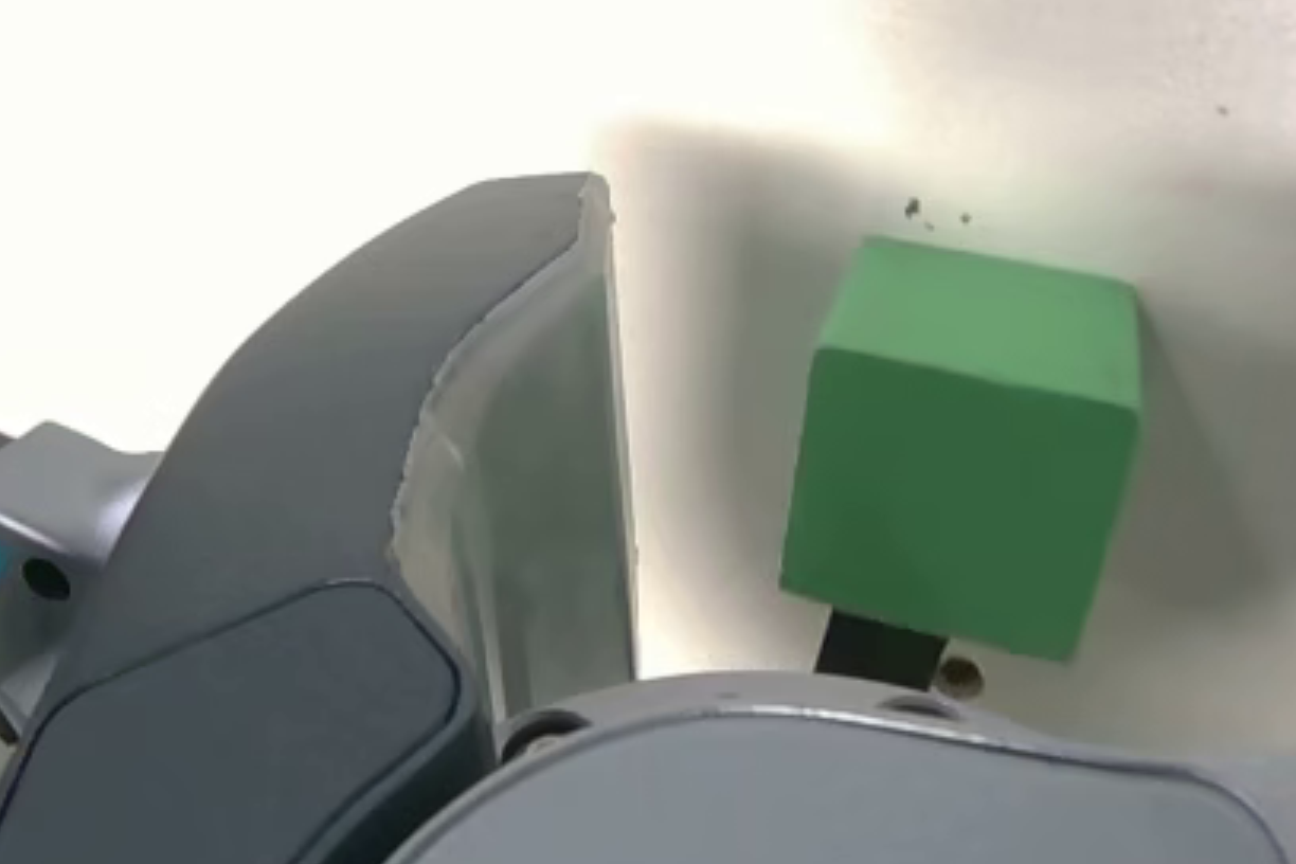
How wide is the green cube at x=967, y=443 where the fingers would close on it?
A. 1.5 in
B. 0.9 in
A

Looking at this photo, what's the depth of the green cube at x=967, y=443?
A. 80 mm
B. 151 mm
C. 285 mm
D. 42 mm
B

